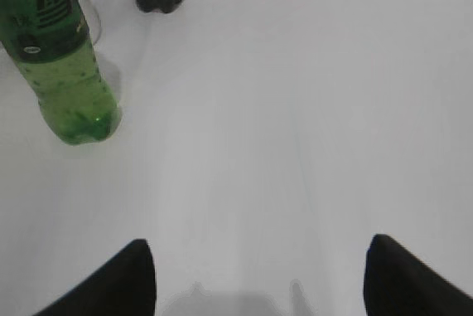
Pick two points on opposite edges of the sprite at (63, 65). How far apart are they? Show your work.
True size ≈ 5.2 cm
Opposite edges: (26, 79), (94, 54)
Apparent size = √((94 − 26)² + (79 − 54)²) = 72 px
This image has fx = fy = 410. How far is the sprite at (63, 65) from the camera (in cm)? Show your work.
Depth = focal length × true size ÷ apparent size = 410 × 5.2 ÷ 72 = 29.6 cm
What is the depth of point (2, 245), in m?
0.304
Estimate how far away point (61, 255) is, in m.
0.300
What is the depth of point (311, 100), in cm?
39.6
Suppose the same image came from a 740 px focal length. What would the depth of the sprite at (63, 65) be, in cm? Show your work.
Depth = focal length × true size ÷ apparent size = 740 × 5.2 ÷ 72 = 53.4 cm
